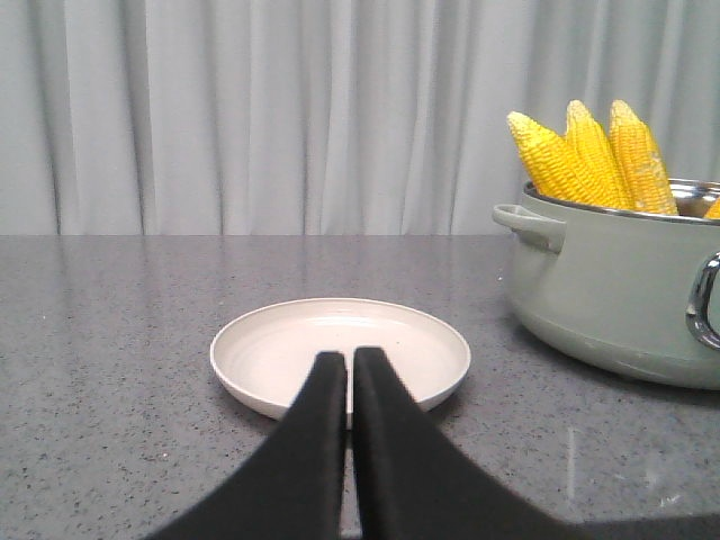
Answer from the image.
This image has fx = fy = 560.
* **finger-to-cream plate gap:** 329 mm
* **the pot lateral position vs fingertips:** 193 mm right
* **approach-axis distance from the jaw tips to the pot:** 263 mm
